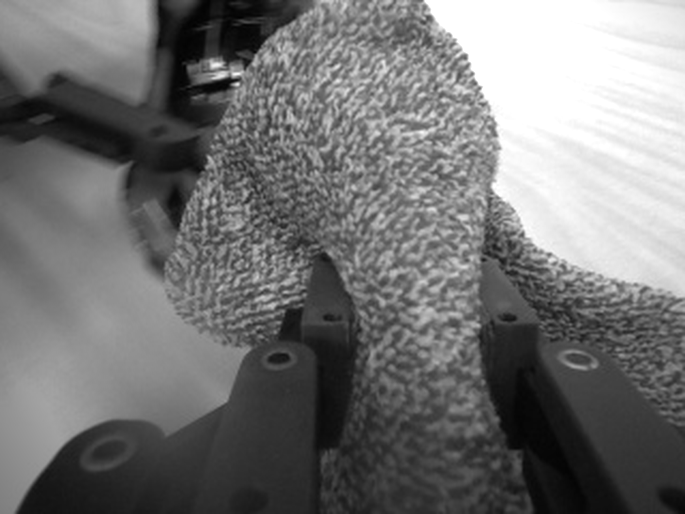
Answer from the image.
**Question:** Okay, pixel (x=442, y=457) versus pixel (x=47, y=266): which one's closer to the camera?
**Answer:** pixel (x=442, y=457)

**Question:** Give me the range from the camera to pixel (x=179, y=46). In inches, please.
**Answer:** 6.9

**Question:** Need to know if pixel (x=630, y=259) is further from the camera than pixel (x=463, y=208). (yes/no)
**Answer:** yes

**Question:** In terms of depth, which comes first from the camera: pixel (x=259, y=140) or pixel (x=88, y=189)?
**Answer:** pixel (x=259, y=140)

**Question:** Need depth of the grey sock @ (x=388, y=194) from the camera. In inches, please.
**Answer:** 3.1

